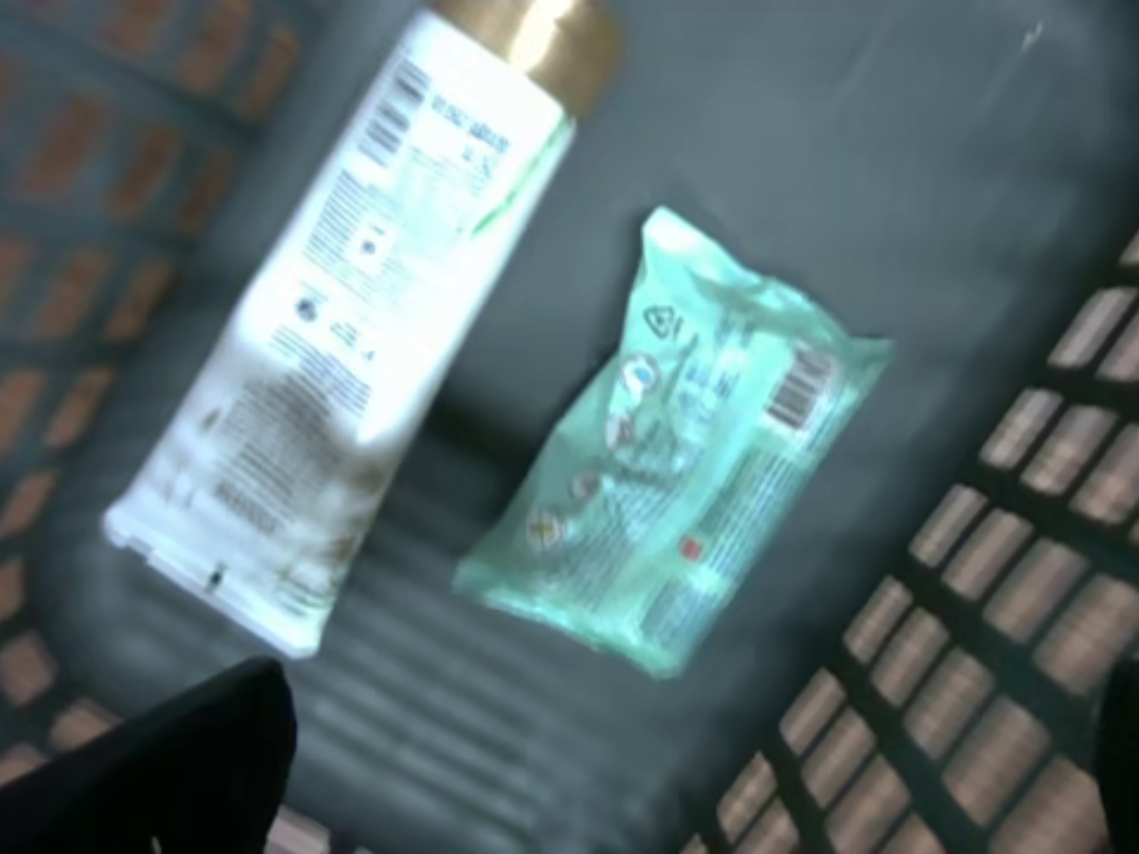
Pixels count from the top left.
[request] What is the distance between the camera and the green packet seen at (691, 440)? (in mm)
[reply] 239 mm
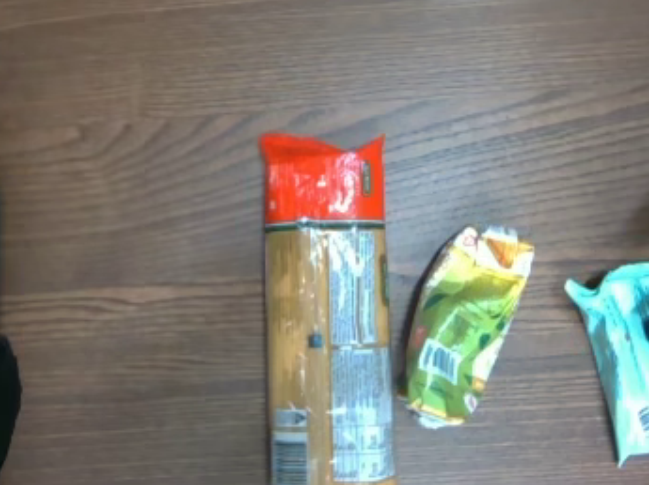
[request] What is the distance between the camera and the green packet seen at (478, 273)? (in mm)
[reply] 407 mm
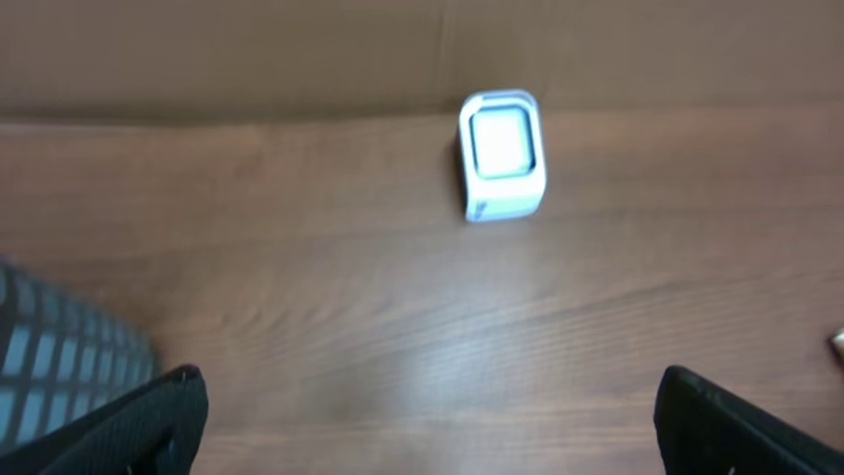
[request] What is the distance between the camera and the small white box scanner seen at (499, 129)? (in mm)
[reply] 484 mm
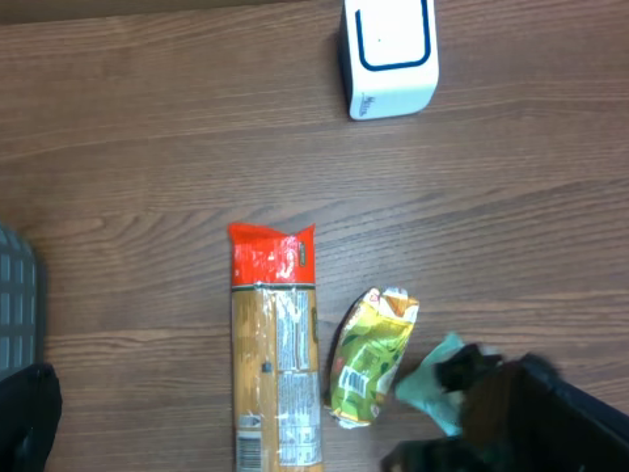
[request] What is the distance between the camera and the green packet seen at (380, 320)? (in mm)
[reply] 406 mm
